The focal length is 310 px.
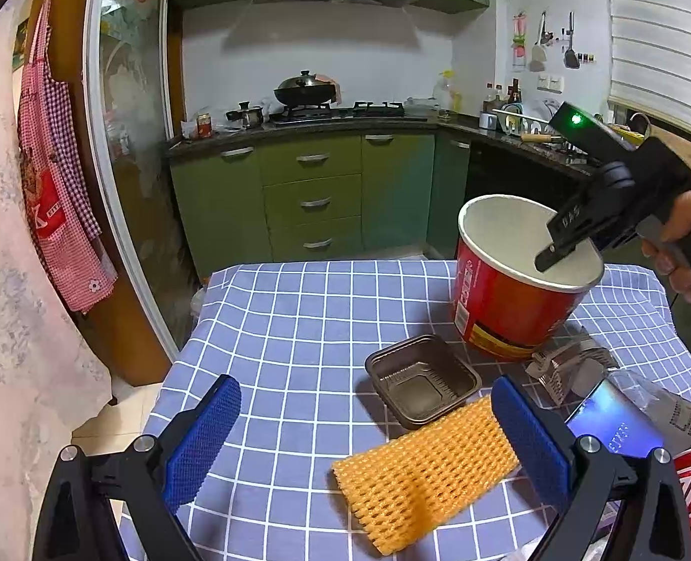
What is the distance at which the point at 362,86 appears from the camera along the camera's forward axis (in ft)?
5.30

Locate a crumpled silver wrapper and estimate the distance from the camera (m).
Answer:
(569, 364), 0.195 m

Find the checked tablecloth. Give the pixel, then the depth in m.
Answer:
(290, 314), 0.297 m

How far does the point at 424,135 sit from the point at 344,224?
24.10 inches

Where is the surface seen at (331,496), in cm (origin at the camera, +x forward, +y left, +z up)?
(16.1, 1.1, -13.7)

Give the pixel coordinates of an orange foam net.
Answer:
(424,475)

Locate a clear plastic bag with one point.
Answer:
[664, 409]

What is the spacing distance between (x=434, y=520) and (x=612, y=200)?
0.761ft

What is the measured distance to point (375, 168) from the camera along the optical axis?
1402 millimetres

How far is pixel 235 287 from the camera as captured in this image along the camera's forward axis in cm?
31.4

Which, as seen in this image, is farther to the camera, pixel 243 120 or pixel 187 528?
pixel 243 120

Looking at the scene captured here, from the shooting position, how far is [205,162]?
1.15 metres

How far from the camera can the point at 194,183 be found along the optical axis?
3.888 feet

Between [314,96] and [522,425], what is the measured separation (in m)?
1.58

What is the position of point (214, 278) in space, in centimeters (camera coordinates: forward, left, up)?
(35.3, 16.1, 0.4)

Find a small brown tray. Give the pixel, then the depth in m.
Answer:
[422,379], 0.222 m

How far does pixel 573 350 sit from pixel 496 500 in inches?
5.44

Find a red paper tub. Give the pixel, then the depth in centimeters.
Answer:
(514,284), 18.6 centimeters

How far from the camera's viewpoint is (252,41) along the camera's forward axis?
1294mm

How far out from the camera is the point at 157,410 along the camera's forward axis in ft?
0.59

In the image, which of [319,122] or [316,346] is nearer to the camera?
[316,346]

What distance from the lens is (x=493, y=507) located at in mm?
141

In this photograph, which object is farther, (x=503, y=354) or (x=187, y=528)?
(x=503, y=354)
